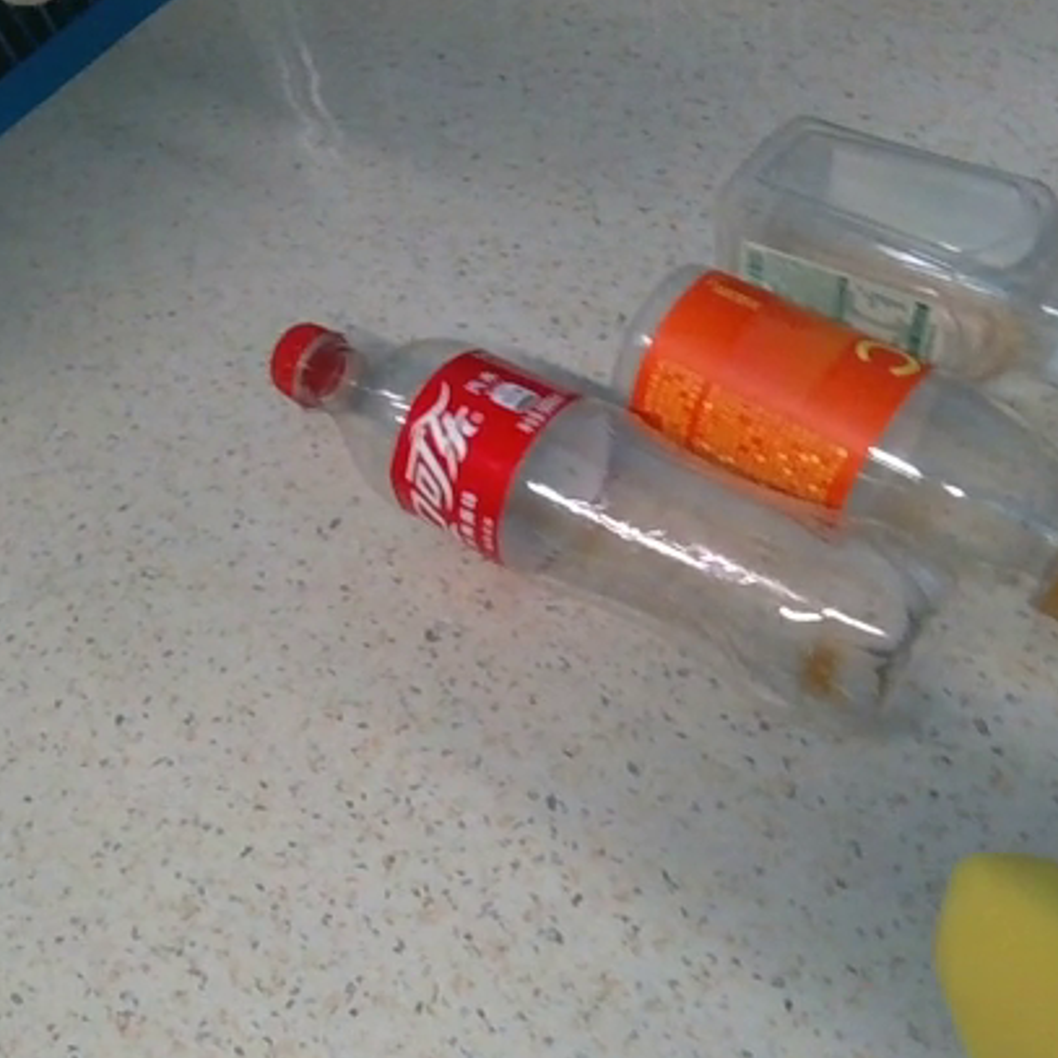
Comparing the real sizes of the red-labelled bottle at (541,474) and the red cap at (310,357), the larger is the red-labelled bottle.
If the orange-label bottle at (755,383) were picked up and set down at the red cap at (310,357), it would have traveled across the image to the left.
Since the orange-label bottle at (755,383) won't move, the red-labelled bottle at (541,474) must go to the right in the image to meet it.
